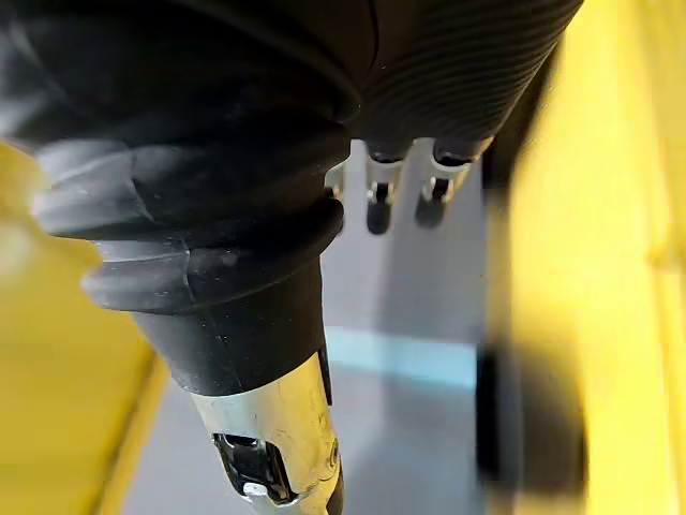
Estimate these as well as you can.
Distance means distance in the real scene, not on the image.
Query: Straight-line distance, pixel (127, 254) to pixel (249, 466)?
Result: 0.067m
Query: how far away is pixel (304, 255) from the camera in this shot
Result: 0.070m
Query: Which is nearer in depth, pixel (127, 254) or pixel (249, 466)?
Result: pixel (127, 254)
